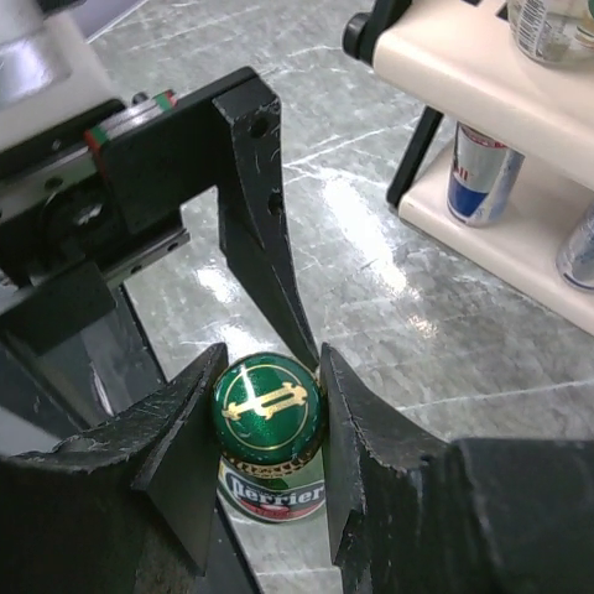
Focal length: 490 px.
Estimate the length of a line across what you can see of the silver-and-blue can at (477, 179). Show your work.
Physical size ≈ 5.2 cm
Edge pixels: (451, 169), (510, 192)
Size in the image = √((510 - 451)² + (192 - 169)²) = 63 px
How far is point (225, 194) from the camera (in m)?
0.191
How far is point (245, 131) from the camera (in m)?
0.160
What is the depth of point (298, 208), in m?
0.525
